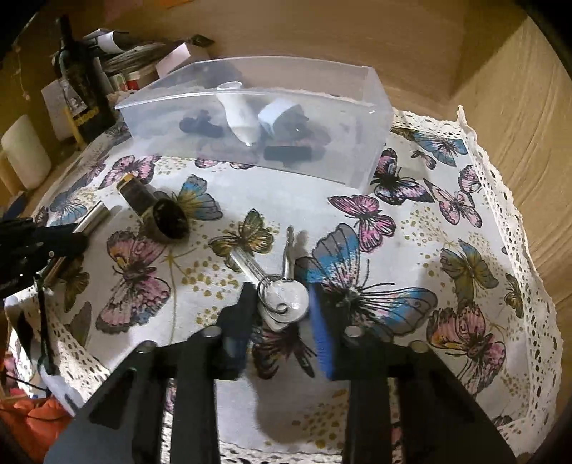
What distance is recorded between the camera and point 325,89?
0.832 ft

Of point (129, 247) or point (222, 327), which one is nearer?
point (222, 327)

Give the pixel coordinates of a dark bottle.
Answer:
(86, 89)

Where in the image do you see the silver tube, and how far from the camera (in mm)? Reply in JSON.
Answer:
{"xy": [91, 216], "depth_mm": 145}

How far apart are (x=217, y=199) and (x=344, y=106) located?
11.5 centimetres

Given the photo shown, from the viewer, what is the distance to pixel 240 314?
0.290 ft

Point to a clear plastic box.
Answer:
(358,118)

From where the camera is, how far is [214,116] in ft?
0.50

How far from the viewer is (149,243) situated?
0.14 meters

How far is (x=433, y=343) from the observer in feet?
0.32

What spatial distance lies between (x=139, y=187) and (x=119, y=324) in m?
0.12

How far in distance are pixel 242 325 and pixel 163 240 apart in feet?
0.33

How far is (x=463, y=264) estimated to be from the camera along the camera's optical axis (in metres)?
0.12

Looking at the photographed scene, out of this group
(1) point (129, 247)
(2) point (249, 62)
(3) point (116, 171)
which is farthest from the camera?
(2) point (249, 62)

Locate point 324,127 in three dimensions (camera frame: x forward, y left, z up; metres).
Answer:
(0.136, -0.030, 0.075)

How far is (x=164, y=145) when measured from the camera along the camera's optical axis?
193 mm

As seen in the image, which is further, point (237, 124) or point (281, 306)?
point (237, 124)

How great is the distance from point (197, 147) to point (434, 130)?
0.31 meters

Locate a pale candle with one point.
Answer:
(25, 157)

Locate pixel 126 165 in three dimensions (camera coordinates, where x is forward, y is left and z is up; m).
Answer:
(0.198, 0.177, 0.082)

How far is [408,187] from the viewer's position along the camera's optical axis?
17.5cm
